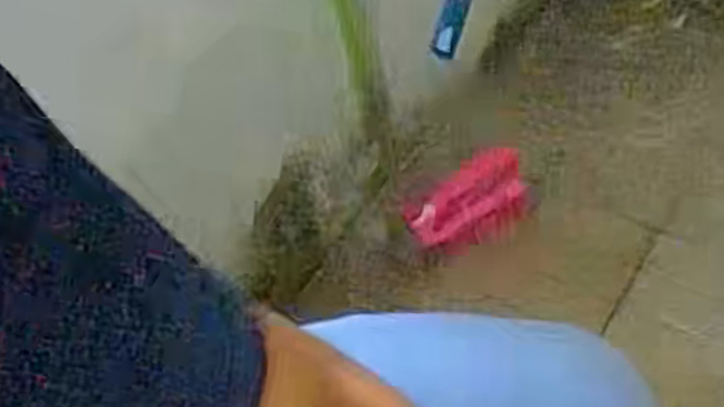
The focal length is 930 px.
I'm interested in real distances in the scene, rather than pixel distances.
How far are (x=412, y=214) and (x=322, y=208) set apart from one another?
0.302 ft

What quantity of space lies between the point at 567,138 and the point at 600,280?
0.802ft

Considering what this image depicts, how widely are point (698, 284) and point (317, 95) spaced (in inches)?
16.25

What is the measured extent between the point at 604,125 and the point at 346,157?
1.075 feet

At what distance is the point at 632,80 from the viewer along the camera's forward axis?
1106 mm

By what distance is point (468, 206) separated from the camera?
36.77 inches

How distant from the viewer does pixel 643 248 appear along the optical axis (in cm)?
92.0

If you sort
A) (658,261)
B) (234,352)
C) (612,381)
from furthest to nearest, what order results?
1. (658,261)
2. (612,381)
3. (234,352)

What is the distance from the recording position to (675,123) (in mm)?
1025

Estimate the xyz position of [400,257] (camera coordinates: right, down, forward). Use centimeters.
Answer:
(4.1, 5.5, 95.1)

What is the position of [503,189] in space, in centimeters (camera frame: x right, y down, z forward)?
(14.4, -1.4, 93.5)

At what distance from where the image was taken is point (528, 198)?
94.2cm

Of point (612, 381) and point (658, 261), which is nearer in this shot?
point (612, 381)

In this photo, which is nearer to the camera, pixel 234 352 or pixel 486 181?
pixel 234 352

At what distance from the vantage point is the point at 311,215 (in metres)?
0.954

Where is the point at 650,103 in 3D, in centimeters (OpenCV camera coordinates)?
(34.3, -11.9, 107.2)

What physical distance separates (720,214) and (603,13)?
364mm

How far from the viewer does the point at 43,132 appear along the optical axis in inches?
10.75

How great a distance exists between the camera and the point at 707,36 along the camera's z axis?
1.074 m

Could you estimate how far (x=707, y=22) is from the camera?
1.088m

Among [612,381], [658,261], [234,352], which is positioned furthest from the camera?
[658,261]

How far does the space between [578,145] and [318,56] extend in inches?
16.77
